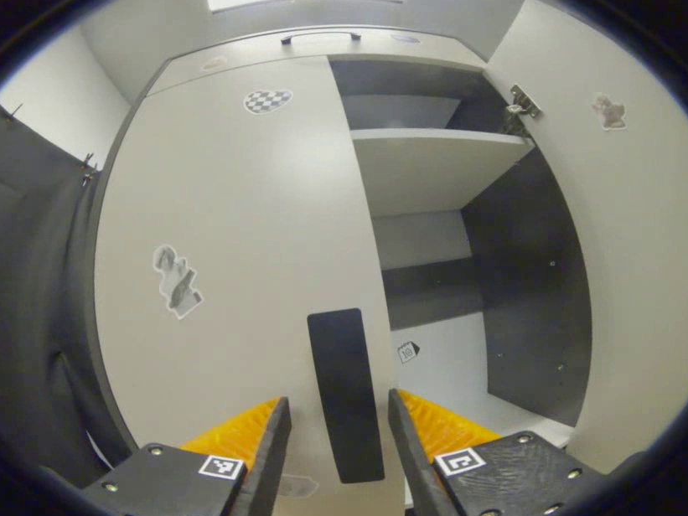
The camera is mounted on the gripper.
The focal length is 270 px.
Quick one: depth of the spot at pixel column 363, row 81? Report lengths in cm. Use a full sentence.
Along the camera's viewing axis, the spot at pixel column 363, row 81 is 31.1cm out.
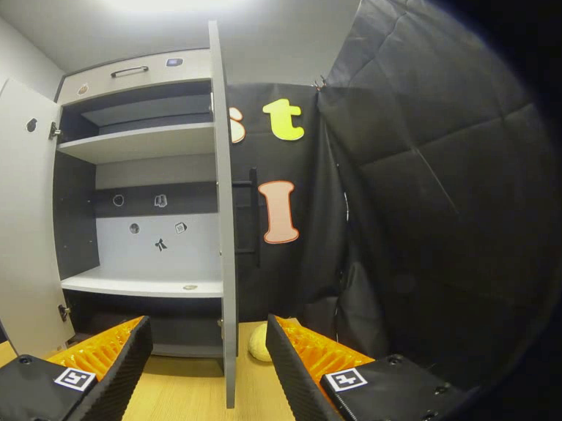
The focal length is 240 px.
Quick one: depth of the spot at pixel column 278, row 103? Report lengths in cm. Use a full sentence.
Along the camera's viewing axis, the spot at pixel column 278, row 103 is 116.4cm out.
